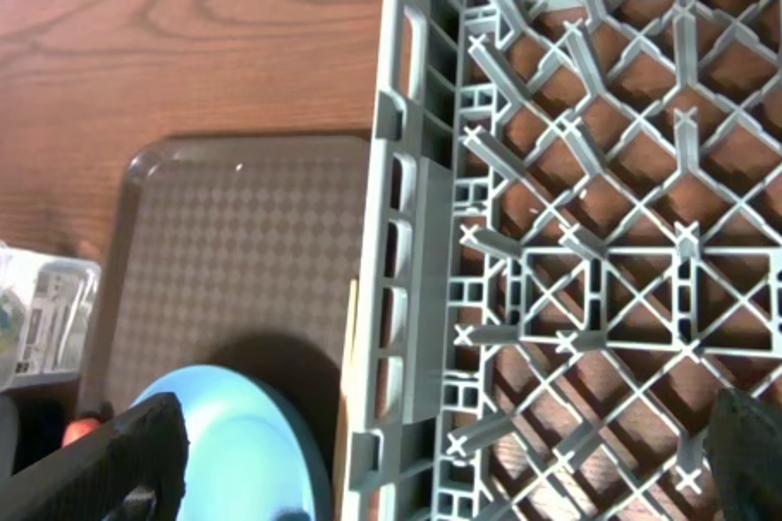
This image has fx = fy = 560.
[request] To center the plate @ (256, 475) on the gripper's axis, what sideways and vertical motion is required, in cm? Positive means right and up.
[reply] (-14.9, -27.0)
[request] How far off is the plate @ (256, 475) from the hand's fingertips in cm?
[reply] 38.7
